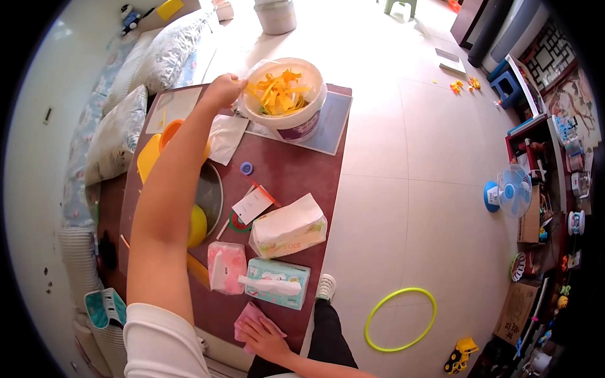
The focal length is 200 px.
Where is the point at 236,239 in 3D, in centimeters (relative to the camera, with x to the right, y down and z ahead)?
(-16.3, 12.5, 46.1)

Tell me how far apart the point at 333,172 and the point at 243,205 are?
222mm

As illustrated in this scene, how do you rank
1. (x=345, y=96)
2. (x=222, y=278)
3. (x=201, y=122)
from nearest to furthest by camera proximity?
(x=201, y=122) → (x=222, y=278) → (x=345, y=96)

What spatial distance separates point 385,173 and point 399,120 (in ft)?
1.271

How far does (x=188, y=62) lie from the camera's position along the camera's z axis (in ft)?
3.484

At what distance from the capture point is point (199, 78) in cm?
127.7

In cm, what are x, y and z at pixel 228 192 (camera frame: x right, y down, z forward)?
(-19.1, 0.8, 48.5)

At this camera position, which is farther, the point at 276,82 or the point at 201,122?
the point at 276,82

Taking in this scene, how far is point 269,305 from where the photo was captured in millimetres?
425

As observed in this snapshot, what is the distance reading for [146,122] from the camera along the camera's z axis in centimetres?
58.7

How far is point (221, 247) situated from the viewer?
0.421 meters

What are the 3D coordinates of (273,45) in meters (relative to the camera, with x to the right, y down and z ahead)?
(-0.225, -1.100, 1.213)

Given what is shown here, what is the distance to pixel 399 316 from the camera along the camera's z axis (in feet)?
3.221

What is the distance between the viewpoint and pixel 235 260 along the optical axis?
1.398ft

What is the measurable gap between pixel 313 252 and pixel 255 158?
0.272 metres

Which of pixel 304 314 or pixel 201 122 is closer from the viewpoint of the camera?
pixel 201 122

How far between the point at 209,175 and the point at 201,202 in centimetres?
7.6

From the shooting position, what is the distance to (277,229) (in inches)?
14.57

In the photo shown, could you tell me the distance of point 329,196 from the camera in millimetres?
445

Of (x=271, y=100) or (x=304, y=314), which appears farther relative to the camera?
(x=304, y=314)

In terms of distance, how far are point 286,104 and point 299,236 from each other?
26.3 cm

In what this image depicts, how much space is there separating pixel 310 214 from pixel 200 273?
1.195 feet

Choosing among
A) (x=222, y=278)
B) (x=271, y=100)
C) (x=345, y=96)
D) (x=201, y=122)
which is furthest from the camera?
(x=345, y=96)
